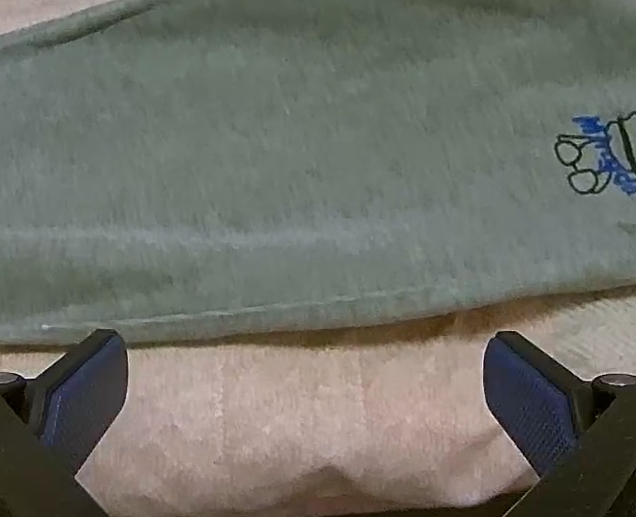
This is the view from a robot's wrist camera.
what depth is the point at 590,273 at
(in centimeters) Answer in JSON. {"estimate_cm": 36.1}
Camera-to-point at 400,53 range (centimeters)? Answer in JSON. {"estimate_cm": 40.2}
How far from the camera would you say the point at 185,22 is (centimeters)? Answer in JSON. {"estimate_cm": 40.5}
